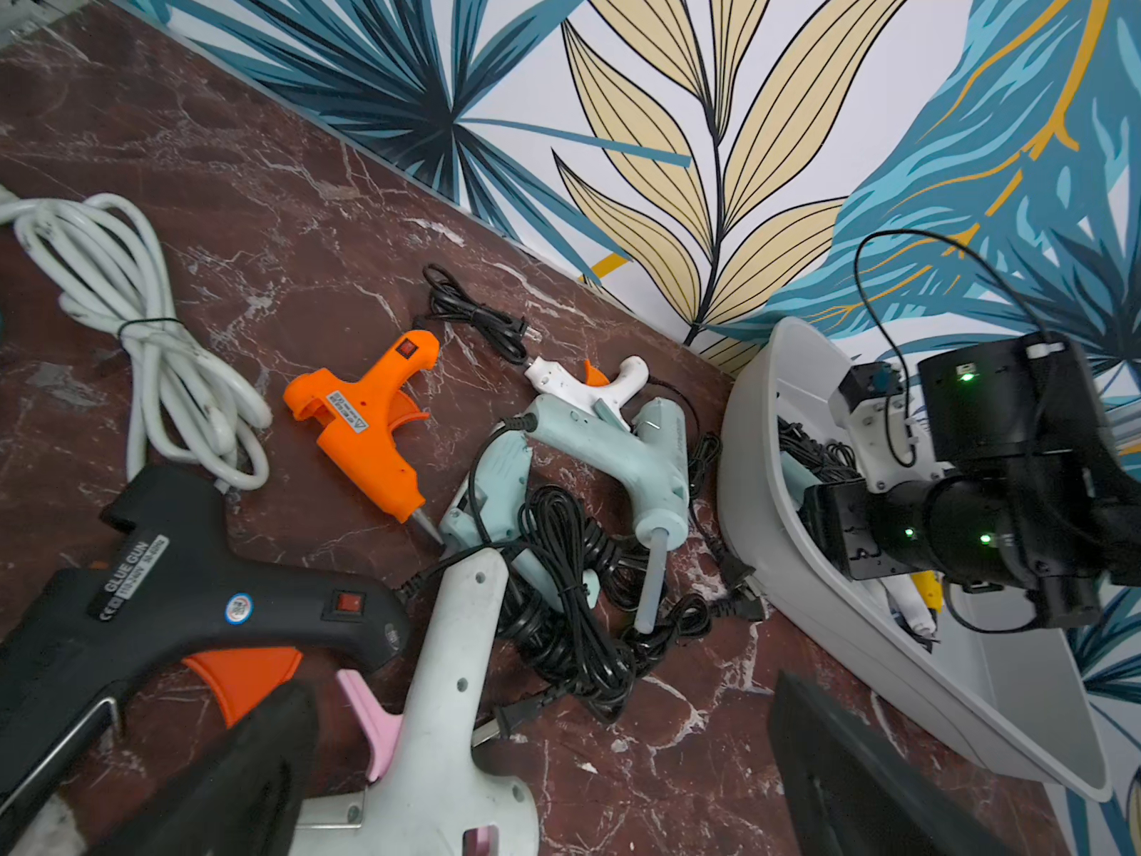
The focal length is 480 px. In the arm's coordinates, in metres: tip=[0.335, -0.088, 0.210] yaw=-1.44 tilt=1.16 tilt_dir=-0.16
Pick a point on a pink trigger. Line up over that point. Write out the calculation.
Pink trigger: at (380, 730)
Going straight down, the gripper lands at: (322, 748)
Offset right in the picture ~ 0.019 m
Offset up in the picture ~ 0.007 m
Picture right, in the arm's axes = (cos(yaw), sin(yaw)) = (cos(-1.44), sin(-1.44)) = (0.130, -0.991)
Picture up, in the arm's axes = (-sin(yaw), cos(yaw)) = (0.991, 0.130)
Move = offset right * picture right + offset up * picture up = 0.019 * (0.130, -0.991) + 0.007 * (0.991, 0.130) = (0.009, -0.018) m
Goal = tip + move = (0.335, -0.088) + (0.009, -0.018) = (0.344, -0.106) m
Length of the move = sqrt(0.009**2 + (-0.018)**2) = 0.02012 m
Lined up already (within 0.02 m)? 0.02012 >= 0.02, so no
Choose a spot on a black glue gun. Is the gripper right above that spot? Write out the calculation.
Black glue gun: at (171, 593)
Going straight down, the gripper lands at: (322, 748)
Offset right in the picture ~ -0.078 m
Offset up in the picture ~ 0.049 m
Picture right, in the arm's axes = (cos(yaw), sin(yaw)) = (cos(-1.44), sin(-1.44)) = (0.130, -0.991)
Picture up, in the arm's axes = (-sin(yaw), cos(yaw)) = (0.991, 0.130)
Move = offset right * picture right + offset up * picture up = -0.078 * (0.130, -0.991) + 0.049 * (0.991, 0.130) = (0.038, 0.084) m
Goal = tip + move = (0.335, -0.088) + (0.038, 0.084) = (0.373, -0.004) m
Length of the move = sqrt(0.038**2 + 0.084**2) = 0.092 m
Lined up (within 0.02 m)? 0.092 >= 0.02, so no
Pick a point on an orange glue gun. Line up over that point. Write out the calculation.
Orange glue gun: at (364, 430)
Going straight down, the gripper lands at: (322, 748)
Offset right in the picture ~ -0.019 m (as if seen from straight overhead; perspective puts the point's pixel right of the landing spot)
Offset up in the picture ~ 0.151 m
Picture right, in the arm's axes = (cos(yaw), sin(yaw)) = (cos(-1.44), sin(-1.44)) = (0.130, -0.991)
Picture up, in the arm's axes = (-sin(yaw), cos(yaw)) = (0.991, 0.130)
Move = offset right * picture right + offset up * picture up = -0.019 * (0.130, -0.991) + 0.151 * (0.991, 0.130) = (0.147, 0.038) m
Goal = tip + move = (0.335, -0.088) + (0.147, 0.038) = (0.482, -0.050) m
Length of the move = sqrt(0.147**2 + 0.038**2) = 0.152 m
Lined up already (within 0.02 m)? 0.152 >= 0.02, so no
